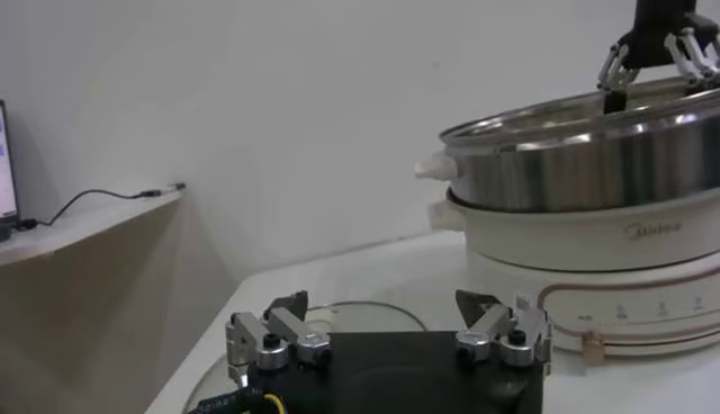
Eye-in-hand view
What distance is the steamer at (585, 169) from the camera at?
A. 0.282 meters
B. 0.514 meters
A
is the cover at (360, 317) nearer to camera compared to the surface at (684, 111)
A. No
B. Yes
A
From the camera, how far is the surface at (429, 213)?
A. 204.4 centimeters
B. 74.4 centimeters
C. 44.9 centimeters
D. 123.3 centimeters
C
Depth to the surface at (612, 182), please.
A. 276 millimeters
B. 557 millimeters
A
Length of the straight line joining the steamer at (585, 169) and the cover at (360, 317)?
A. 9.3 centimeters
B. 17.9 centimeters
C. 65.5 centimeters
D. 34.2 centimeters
D
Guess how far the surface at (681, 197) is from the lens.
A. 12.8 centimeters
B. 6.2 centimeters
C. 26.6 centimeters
C
